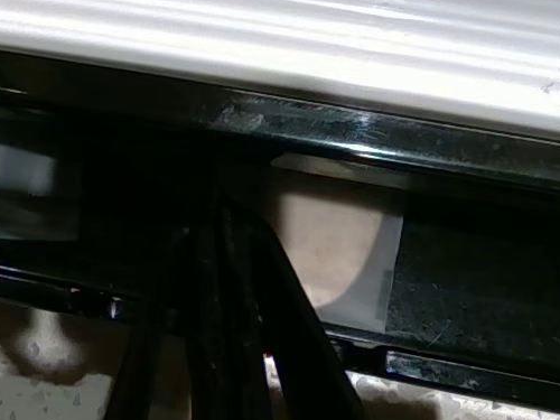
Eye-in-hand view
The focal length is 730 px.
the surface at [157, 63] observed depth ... 99 mm
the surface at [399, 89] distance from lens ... 101 mm
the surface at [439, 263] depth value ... 153 mm
